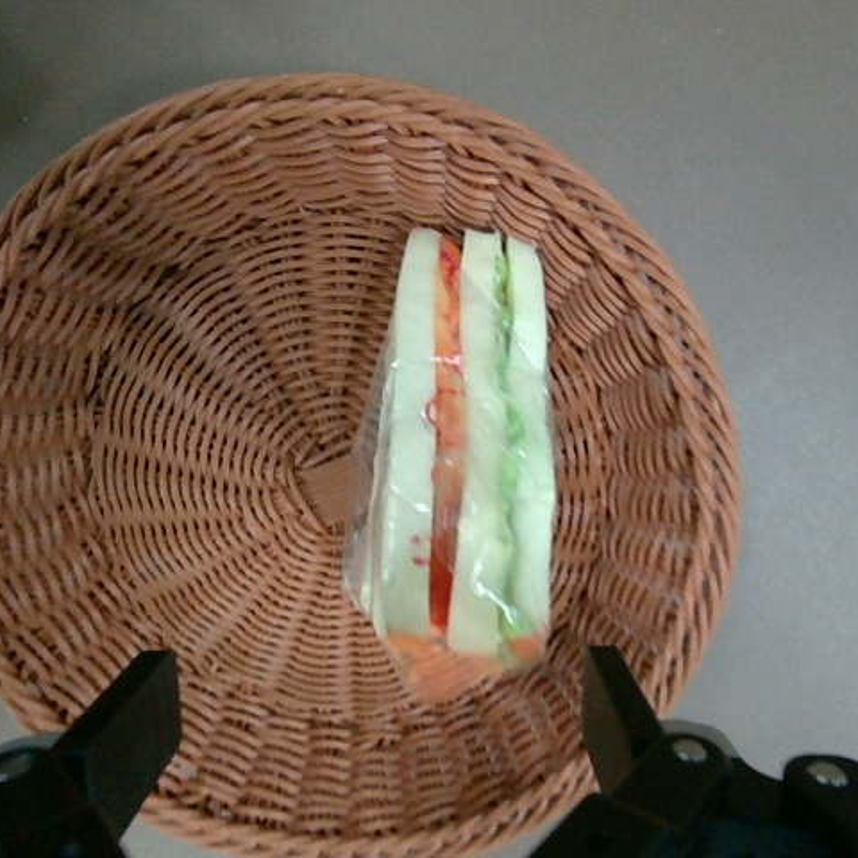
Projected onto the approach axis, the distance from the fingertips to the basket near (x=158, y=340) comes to 13 cm.
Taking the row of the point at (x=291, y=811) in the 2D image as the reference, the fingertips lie above it.
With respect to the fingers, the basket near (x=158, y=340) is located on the left.
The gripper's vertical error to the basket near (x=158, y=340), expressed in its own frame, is 7 cm up.
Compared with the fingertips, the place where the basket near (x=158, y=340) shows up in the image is higher.
